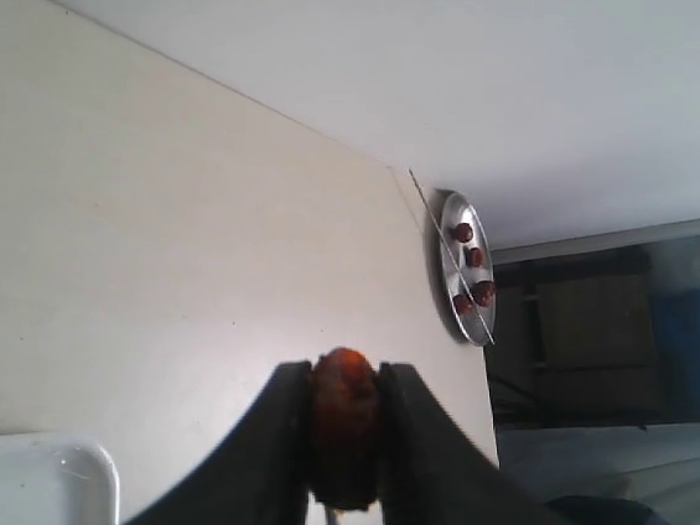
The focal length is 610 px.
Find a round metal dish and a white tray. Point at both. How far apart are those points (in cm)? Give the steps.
Round metal dish: pixel (457, 211), depth ≈ 81.5 cm
White tray: pixel (39, 495), depth ≈ 26.2 cm
Offset across the image ≈ 32.0 cm
Depth offset = 81.5 − 26.2 = 55.3 cm
Total distance = √(offset across the image² + depth offset²) = √(32.0² + 55.3²) = 63.9 cm
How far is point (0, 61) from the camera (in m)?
0.28
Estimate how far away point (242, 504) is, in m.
0.07
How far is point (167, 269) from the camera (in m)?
0.35
